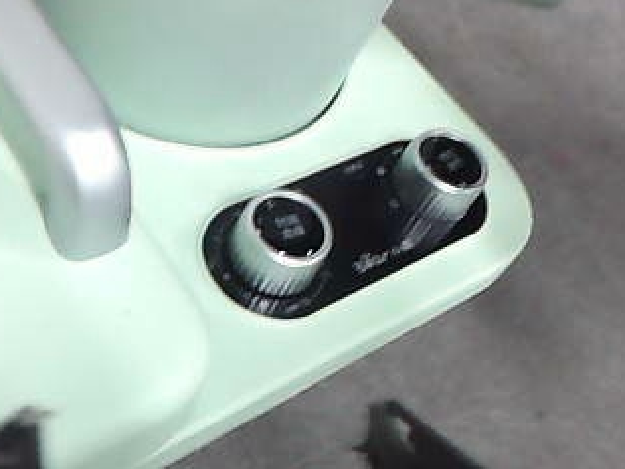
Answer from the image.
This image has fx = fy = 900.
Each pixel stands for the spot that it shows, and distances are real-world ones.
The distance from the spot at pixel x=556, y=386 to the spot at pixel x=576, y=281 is 0.065 m.
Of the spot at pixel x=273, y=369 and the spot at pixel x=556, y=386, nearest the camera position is the spot at pixel x=273, y=369.
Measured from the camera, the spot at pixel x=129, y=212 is 0.259 m away.
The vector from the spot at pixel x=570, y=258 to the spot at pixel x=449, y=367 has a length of 0.105 m.
